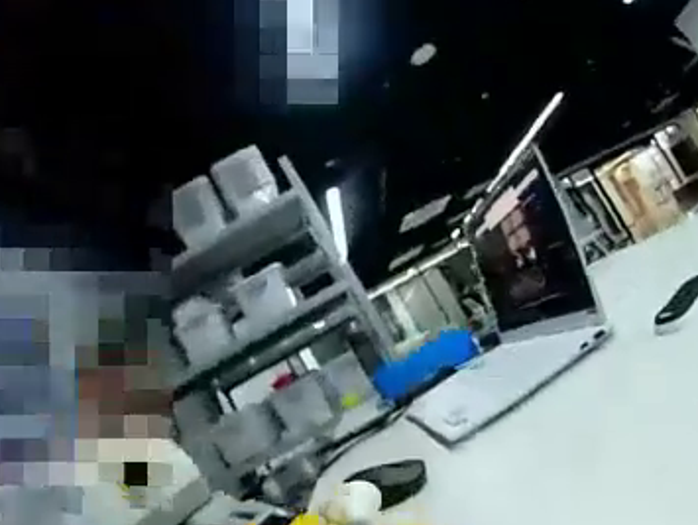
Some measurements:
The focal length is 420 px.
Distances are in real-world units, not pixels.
* **line length the spot at pixel (x=500, y=272) to the spot at pixel (x=388, y=26):** 8.2 feet
* **line length the spot at pixel (x=435, y=242) to the spot at pixel (x=533, y=408):** 17.7 feet
* **line length the spot at pixel (x=647, y=195) to the spot at pixel (x=396, y=79):** 11.8 feet
* **the spot at pixel (x=435, y=242) depth value:** 18.6 feet
* **viewer distance to the spot at pixel (x=396, y=79):** 10.3 feet
* **estimated depth of the spot at pixel (x=388, y=26):** 8.4 feet
* **lens-to-spot at pixel (x=500, y=272) distance:** 2.3 feet
